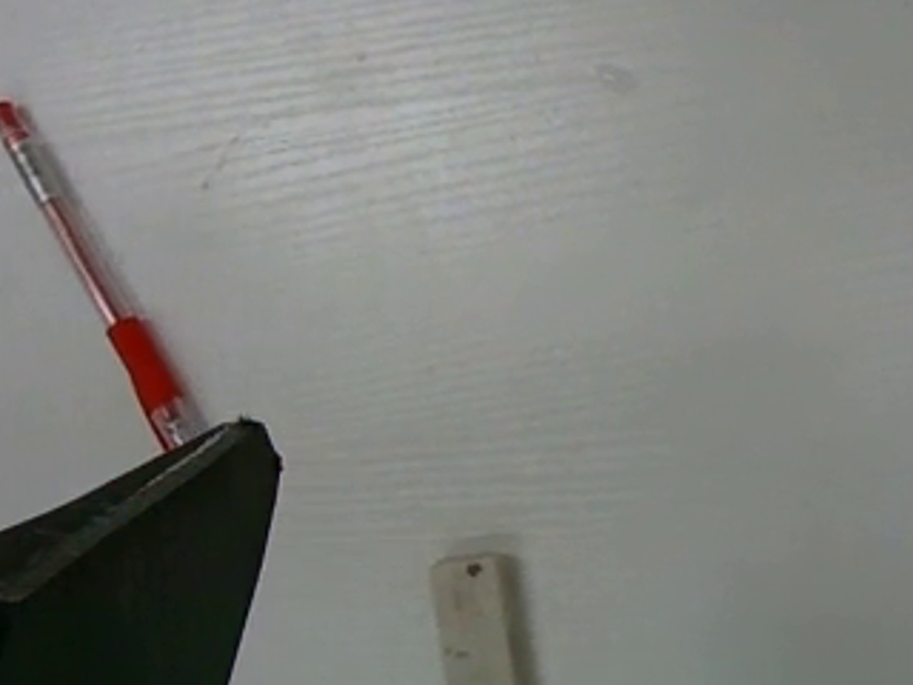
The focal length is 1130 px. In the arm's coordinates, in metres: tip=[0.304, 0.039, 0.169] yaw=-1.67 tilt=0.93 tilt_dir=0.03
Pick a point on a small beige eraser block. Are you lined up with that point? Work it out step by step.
Small beige eraser block: pixel (477, 583)
Where the gripper would land if lowered vertically: (711, 403)
Offset right in the picture ≈ -0.065 m
Offset up in the picture ≈ -0.049 m
Picture right, in the arm's axes = (cos(yaw), sin(yaw)) = (cos(-1.67), sin(-1.67)) = (-0.099, -0.995)
Picture up, in the arm's axes = (-sin(yaw), cos(yaw)) = (0.995, -0.099)
Move = offset right × picture right + offset up × picture up = -0.065 × (-0.099, -0.995) + (-0.049) × (0.995, -0.099) = (-0.042, 0.070) m
Goal = tip + move = (0.304, 0.039) + (-0.042, 0.070) = (0.262, 0.109) m
Length of the move = √((-0.042)² + 0.070²) = 0.082 m
Lined up (within 0.02 m)? 0.082 ≥ 0.02, so no
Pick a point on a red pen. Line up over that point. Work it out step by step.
Red pen: pixel (172, 418)
Where the gripper would land if lowered vertically: (711, 403)
Offset right in the picture ≈ -0.161 m
Offset up in the picture ≈ -0.004 m
Picture right, in the arm's axes = (cos(yaw), sin(yaw)) = (cos(-1.67), sin(-1.67)) = (-0.099, -0.995)
Picture up, in the arm's axes = (-sin(yaw), cos(yaw)) = (0.995, -0.099)
Move = offset right × picture right + offset up × picture up = -0.161 × (-0.099, -0.995) + (-0.004) × (0.995, -0.099) = (0.012, 0.161) m
Goal = tip + move = (0.304, 0.039) + (0.012, 0.161) = (0.316, 0.200) m
Length of the move = √(0.012² + 0.161²) = 0.161 m
Lined up already (within 0.02 m)? 0.161 ≥ 0.02, so no
